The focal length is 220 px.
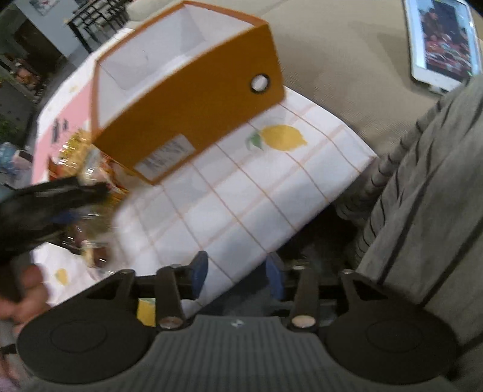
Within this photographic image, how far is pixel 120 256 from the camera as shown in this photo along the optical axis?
10.03 inches

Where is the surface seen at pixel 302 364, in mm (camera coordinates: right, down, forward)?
(14, 36, 40)

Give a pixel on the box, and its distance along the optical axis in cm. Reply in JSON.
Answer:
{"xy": [193, 99], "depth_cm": 20.8}

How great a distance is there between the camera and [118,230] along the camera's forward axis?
266 mm

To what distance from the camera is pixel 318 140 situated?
23.5 centimetres

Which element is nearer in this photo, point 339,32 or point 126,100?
point 339,32

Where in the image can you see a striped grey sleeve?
[422, 196]

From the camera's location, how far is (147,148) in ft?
0.749

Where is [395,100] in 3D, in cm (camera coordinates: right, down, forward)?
(19.6, -12.9, 21.2)

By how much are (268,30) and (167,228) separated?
0.789ft

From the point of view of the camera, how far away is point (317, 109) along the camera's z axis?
250 mm

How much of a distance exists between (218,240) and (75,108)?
2.010ft

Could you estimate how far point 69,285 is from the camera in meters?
0.265

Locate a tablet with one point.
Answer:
[444,42]

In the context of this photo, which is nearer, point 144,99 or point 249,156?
point 144,99

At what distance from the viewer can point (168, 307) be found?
0.209 feet

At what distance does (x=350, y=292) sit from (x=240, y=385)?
0.174 ft

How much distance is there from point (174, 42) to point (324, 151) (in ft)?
1.174

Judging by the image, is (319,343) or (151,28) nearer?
(319,343)

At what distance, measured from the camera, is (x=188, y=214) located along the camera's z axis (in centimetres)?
25.0
